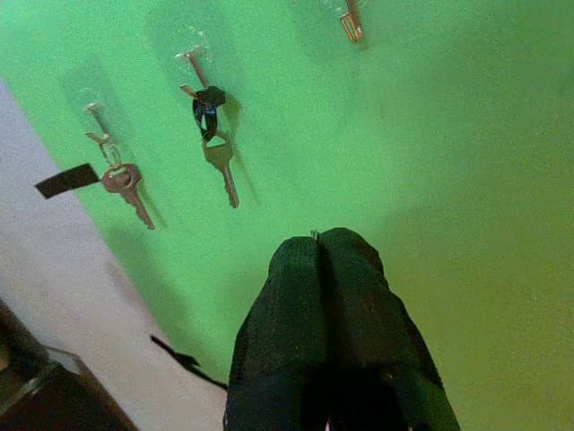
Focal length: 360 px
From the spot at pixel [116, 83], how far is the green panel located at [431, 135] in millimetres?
about 187 mm
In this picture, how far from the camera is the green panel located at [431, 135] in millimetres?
about 151 mm
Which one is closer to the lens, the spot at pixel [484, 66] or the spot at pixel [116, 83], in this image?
the spot at pixel [484, 66]
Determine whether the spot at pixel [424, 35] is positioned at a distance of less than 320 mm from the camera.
yes
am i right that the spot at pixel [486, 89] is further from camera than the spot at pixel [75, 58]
no
